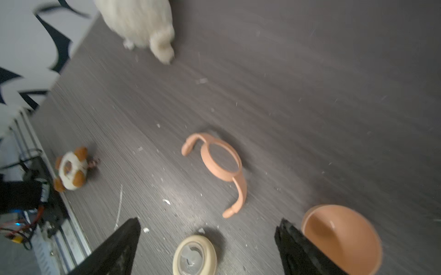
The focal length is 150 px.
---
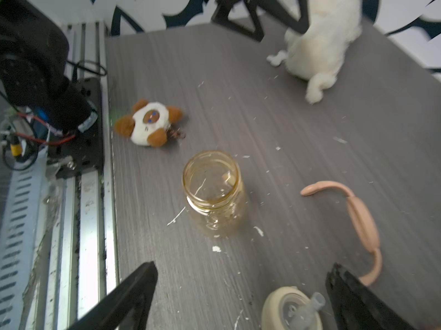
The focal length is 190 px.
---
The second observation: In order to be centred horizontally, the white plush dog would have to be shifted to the left.
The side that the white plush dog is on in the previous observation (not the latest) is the left.
